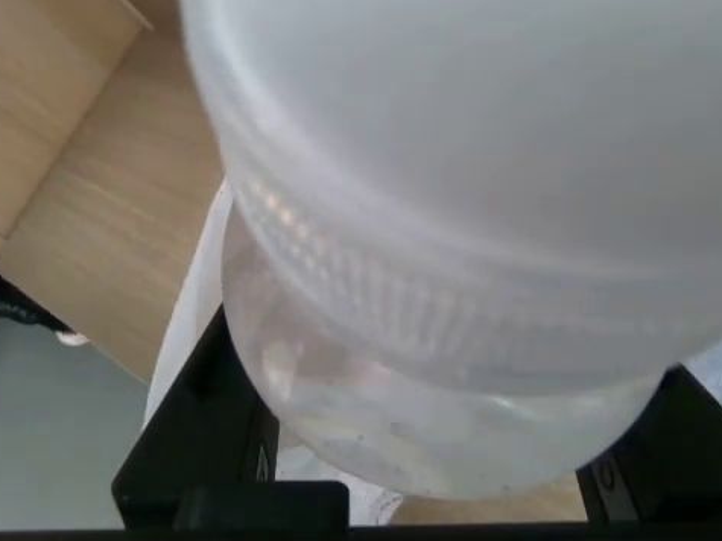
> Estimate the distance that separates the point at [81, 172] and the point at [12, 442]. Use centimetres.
approximately 107.6 cm
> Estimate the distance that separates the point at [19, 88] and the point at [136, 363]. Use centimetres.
approximately 31.8 cm
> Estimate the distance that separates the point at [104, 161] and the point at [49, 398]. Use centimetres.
approximately 101.0 cm
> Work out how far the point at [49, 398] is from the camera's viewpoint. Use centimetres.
approximately 129.1 cm
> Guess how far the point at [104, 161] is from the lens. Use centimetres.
approximately 55.8 cm
